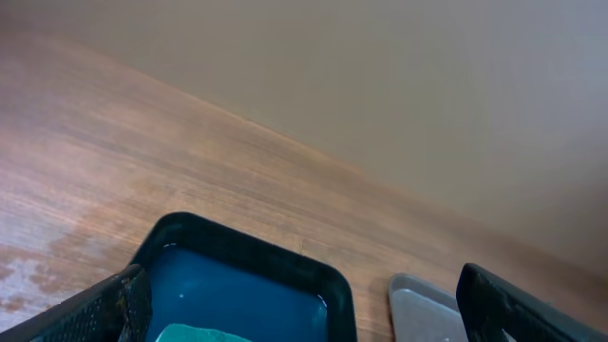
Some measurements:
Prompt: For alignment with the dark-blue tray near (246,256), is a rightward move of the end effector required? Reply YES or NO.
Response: NO

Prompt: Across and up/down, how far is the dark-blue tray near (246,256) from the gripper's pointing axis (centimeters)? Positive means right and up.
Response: -5.6, -13.0

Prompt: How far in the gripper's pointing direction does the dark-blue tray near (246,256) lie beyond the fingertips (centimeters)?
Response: 15.7

